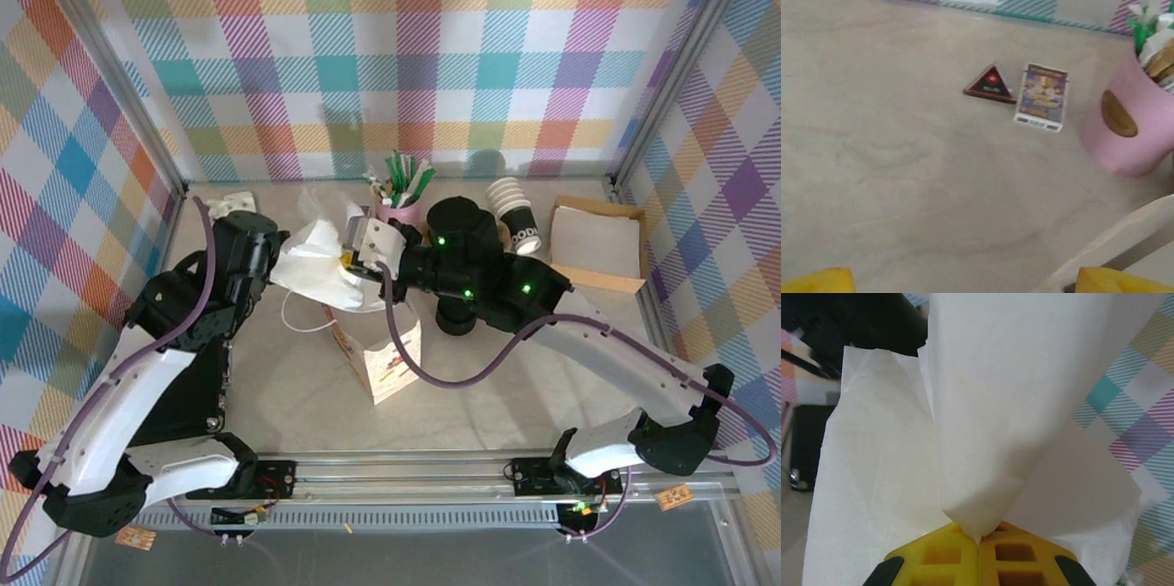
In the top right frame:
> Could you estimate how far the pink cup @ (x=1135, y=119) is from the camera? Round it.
The distance between the lens and the pink cup @ (x=1135, y=119) is 18 in.
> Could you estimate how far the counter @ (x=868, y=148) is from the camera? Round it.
The distance between the lens and the counter @ (x=868, y=148) is 20 in.
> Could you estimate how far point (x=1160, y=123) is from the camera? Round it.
The distance between the lens and point (x=1160, y=123) is 17 in.
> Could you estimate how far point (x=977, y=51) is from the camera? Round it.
The distance between the lens and point (x=977, y=51) is 24 in.
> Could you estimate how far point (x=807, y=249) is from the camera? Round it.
The distance between the lens and point (x=807, y=249) is 17 in.
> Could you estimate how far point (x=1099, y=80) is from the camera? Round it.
The distance between the lens and point (x=1099, y=80) is 24 in.
